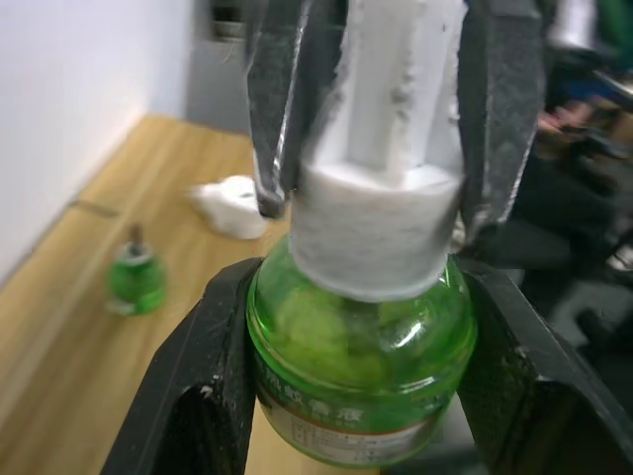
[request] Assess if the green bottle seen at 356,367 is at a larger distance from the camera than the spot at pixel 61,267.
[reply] no
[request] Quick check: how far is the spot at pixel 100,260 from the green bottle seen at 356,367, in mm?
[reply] 340 millimeters
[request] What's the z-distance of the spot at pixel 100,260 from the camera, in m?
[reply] 0.340 meters
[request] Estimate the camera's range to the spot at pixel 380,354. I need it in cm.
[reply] 6.0 centimeters
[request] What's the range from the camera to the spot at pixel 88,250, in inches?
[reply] 13.6 inches
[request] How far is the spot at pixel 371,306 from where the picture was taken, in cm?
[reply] 6.0 centimeters
